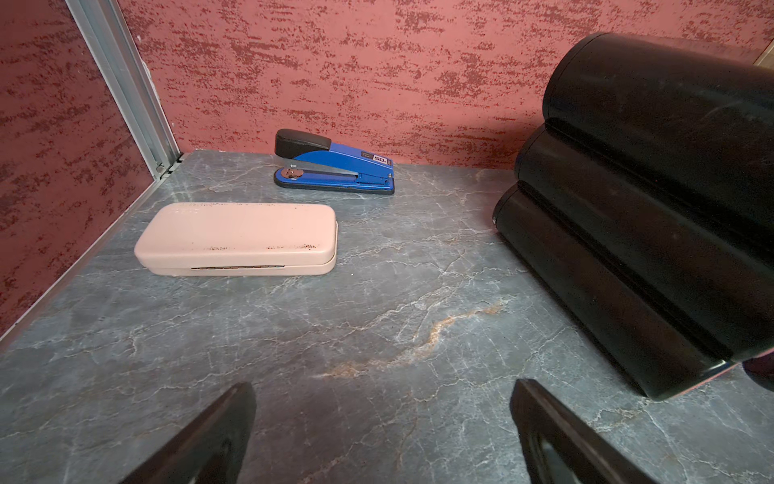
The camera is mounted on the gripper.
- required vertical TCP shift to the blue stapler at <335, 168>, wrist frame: 0.007 metres up
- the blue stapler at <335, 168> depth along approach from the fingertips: 0.287 metres
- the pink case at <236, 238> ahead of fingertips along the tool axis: 0.152 metres
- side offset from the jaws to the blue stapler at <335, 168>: 0.062 metres left
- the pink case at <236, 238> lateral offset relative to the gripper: 0.130 metres left
